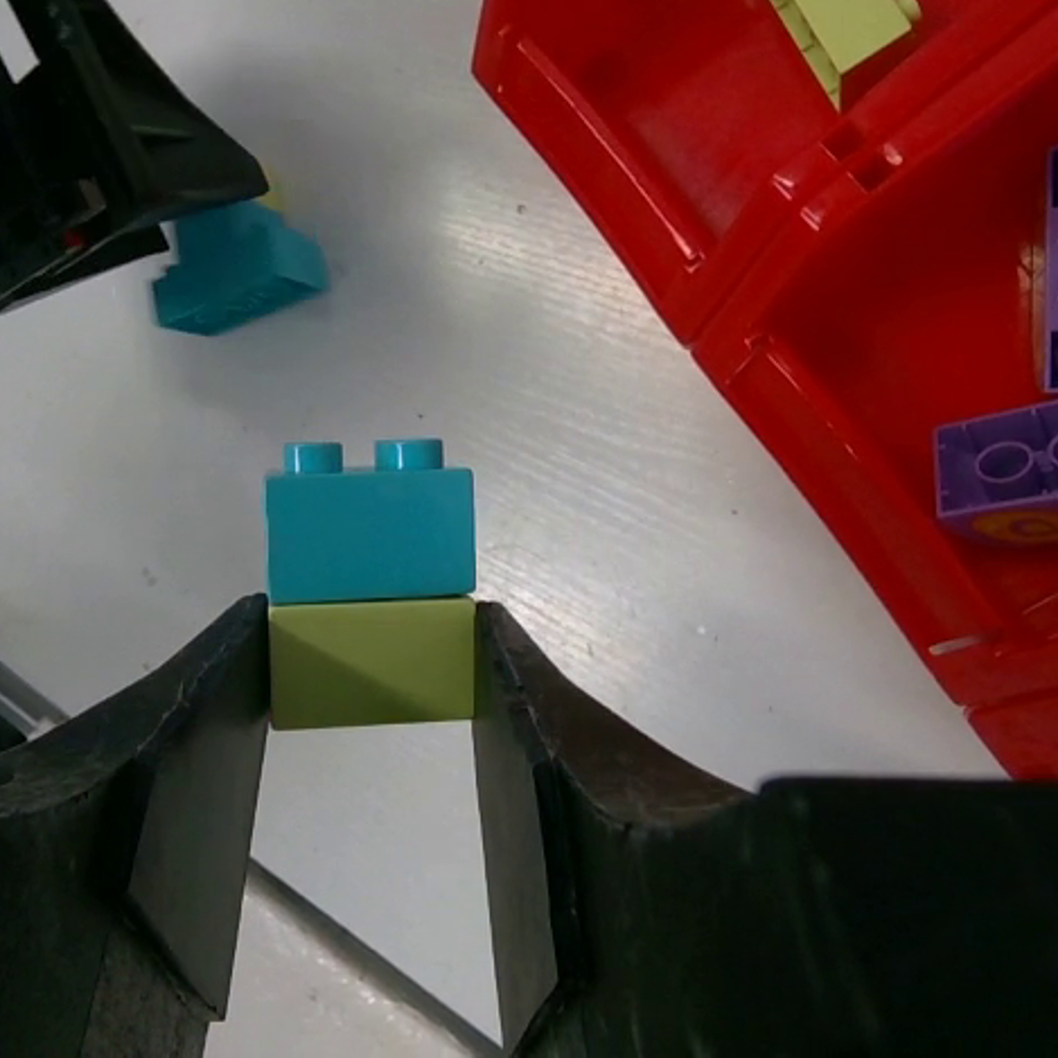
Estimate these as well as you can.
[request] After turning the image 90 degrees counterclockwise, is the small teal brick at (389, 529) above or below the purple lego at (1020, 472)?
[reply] Below.
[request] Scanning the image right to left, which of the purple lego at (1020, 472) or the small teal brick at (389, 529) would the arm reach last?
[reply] The small teal brick.
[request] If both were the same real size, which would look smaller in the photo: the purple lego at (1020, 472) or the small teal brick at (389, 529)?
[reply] The purple lego.
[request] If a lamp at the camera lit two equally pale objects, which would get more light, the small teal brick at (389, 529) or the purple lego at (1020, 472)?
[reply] The small teal brick.
